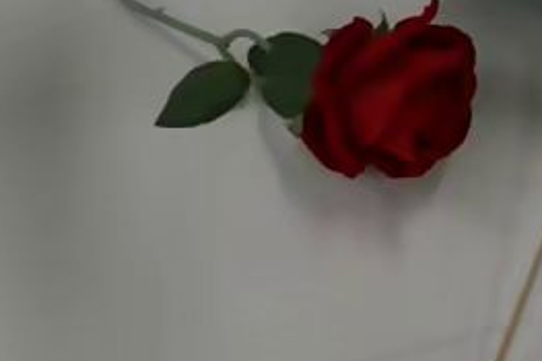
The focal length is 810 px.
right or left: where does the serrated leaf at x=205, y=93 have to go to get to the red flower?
right
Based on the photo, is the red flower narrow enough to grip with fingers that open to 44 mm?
nope
